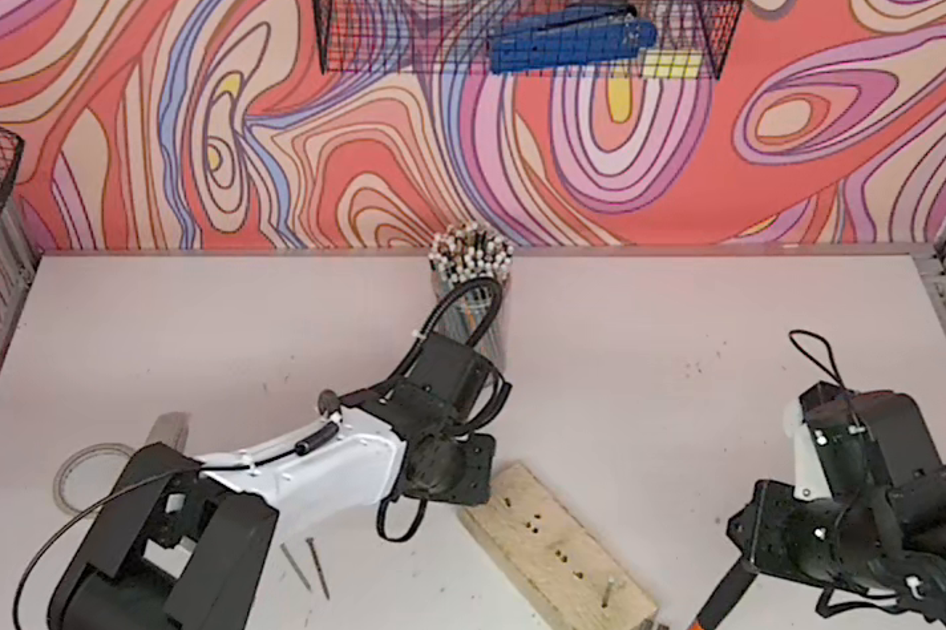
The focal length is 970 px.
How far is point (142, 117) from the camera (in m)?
1.112
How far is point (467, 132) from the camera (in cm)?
114.1
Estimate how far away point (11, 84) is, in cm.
106.4
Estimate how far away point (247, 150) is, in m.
1.152
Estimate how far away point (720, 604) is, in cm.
79.2
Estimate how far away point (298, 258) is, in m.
1.265
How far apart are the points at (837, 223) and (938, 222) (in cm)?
12.7
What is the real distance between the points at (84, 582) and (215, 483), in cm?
9.0
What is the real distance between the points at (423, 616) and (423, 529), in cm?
12.0
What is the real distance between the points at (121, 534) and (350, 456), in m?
0.164
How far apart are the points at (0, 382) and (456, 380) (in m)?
0.603
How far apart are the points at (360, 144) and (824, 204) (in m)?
0.584
